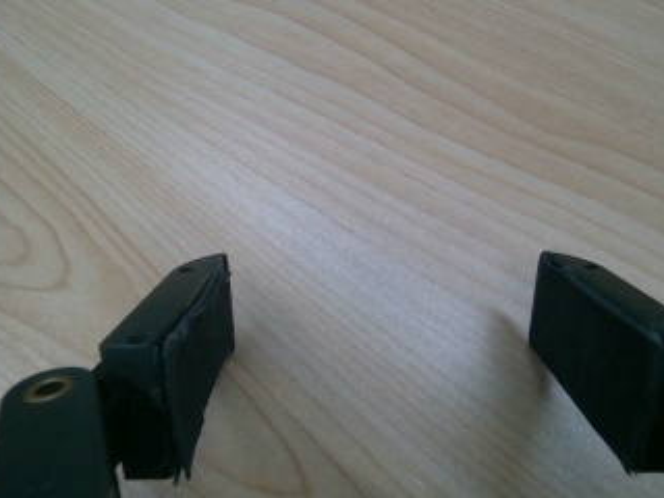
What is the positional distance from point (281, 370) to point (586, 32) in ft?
0.546

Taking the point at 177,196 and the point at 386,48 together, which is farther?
the point at 386,48

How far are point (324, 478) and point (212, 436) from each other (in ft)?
0.089

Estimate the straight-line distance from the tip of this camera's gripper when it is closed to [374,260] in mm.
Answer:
11

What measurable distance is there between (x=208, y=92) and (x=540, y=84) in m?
0.113

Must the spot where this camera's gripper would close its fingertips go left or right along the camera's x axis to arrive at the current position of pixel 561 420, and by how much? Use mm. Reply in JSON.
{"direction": "right", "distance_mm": 41}

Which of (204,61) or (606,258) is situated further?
(204,61)

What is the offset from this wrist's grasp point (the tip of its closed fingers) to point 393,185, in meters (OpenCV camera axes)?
(0.006, -0.025, 0.022)

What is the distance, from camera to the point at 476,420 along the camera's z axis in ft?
0.340

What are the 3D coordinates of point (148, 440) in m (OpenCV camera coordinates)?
(-0.026, 0.028, 0.066)

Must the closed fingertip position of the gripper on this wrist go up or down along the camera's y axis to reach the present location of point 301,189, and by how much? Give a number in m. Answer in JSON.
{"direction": "up", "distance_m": 0.024}

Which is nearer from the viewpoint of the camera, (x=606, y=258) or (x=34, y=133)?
(x=606, y=258)

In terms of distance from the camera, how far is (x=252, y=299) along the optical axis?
11.8 cm

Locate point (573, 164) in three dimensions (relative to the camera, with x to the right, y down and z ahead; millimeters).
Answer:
(75, -26, 137)

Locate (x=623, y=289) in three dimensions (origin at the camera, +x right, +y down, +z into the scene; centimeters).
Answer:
(4.9, 0.7, 7.4)

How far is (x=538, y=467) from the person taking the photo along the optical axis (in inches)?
3.90

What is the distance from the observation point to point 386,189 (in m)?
0.133

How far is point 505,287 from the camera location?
0.390ft

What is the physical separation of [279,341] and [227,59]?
0.339 ft

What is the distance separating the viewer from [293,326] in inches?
4.50

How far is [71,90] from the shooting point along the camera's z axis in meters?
0.152

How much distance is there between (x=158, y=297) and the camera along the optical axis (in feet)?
0.249

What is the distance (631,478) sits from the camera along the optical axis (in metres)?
0.094

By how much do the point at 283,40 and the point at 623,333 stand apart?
14.5 cm

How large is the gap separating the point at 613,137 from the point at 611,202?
0.026 metres
